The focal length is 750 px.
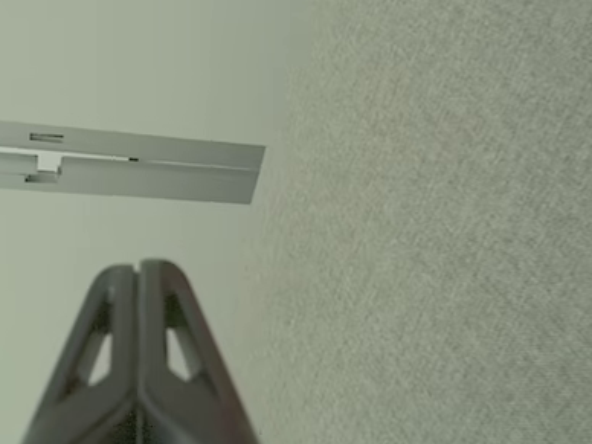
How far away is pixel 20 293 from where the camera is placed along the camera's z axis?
84.8 centimetres

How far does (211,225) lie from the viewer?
874 millimetres

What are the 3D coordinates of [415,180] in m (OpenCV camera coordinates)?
(0.040, -0.015, 0.282)

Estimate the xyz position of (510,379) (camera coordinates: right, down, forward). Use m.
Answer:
(0.057, 0.043, 0.227)

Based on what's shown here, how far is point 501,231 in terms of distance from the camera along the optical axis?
9.31 inches

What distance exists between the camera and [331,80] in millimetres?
366

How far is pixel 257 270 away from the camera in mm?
447

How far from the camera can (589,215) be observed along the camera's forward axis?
0.676ft

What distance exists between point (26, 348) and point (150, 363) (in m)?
0.875

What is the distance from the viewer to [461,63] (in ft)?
0.862

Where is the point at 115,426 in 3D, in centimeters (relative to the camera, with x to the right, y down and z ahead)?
(-1.9, 2.2, 7.7)

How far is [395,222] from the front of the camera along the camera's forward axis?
0.291m

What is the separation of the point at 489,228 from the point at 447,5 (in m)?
0.083

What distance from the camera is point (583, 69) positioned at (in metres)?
0.213
